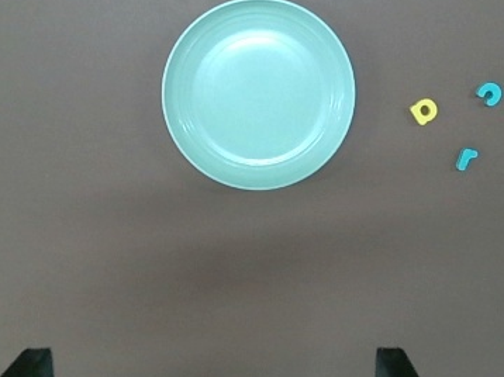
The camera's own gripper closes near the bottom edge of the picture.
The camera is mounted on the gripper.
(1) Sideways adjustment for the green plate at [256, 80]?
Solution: 1.6 centimeters right
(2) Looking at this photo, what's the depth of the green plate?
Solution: 57.3 centimeters
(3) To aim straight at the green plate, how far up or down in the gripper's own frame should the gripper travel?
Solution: 10.2 centimeters up
